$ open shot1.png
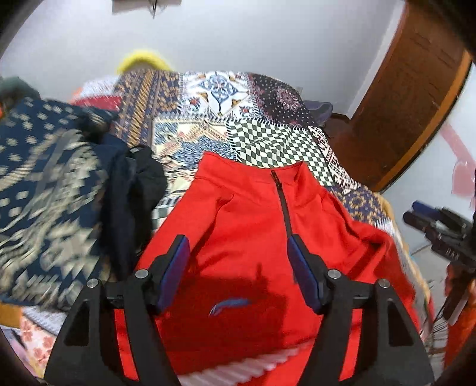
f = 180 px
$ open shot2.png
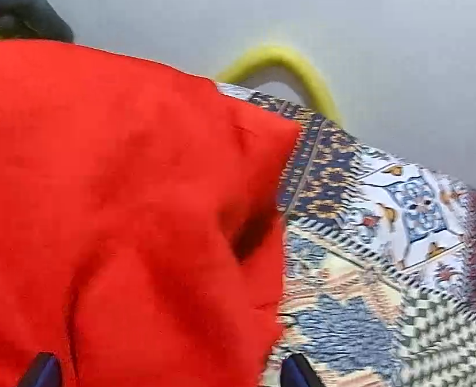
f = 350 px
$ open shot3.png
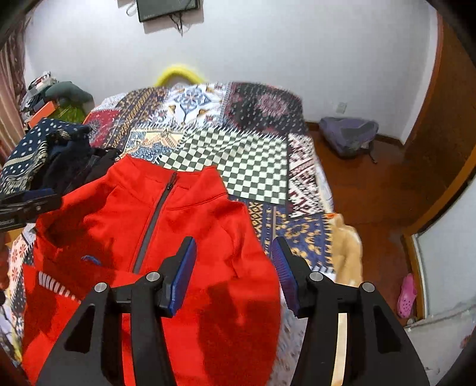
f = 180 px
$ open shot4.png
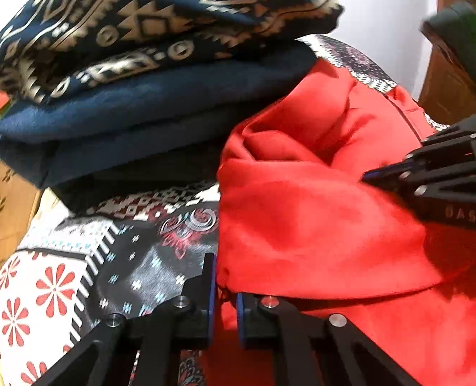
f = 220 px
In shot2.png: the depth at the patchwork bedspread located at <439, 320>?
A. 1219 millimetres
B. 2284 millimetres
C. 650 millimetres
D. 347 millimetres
D
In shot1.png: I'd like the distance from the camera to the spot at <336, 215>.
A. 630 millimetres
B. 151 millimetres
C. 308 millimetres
C
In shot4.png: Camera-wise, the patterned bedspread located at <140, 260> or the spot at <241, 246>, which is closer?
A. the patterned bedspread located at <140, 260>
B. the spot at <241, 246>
B
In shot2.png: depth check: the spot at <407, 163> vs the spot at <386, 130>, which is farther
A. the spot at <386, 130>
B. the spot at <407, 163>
A
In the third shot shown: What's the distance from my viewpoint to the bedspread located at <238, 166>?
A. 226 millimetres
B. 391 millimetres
B
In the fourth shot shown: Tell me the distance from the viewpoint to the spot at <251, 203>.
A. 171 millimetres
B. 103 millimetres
B
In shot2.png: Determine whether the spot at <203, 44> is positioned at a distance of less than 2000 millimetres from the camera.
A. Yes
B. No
A
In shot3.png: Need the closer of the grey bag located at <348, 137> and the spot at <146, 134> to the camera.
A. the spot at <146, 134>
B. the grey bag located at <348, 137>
A
